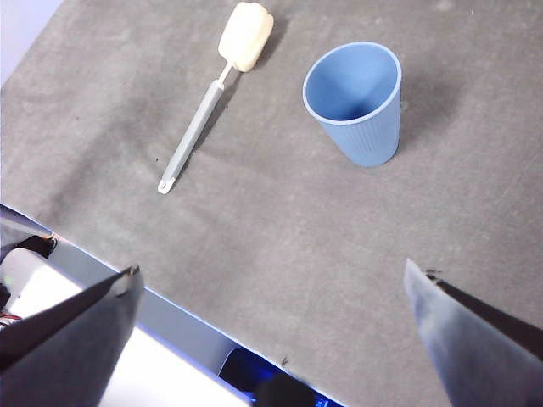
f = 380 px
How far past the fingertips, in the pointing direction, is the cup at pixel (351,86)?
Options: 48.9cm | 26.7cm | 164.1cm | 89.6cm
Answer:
26.7cm
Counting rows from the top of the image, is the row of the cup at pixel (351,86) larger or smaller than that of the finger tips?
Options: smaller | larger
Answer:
smaller
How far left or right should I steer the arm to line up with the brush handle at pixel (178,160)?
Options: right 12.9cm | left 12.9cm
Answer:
left 12.9cm
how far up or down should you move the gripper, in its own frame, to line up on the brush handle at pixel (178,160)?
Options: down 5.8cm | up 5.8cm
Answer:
down 5.8cm
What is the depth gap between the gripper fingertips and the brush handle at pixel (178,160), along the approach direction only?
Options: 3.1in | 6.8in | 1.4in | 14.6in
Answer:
14.6in
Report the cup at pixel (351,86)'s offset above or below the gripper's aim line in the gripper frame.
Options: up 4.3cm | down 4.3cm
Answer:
up 4.3cm
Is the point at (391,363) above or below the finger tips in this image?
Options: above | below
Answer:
below
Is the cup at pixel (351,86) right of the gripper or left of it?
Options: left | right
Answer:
right
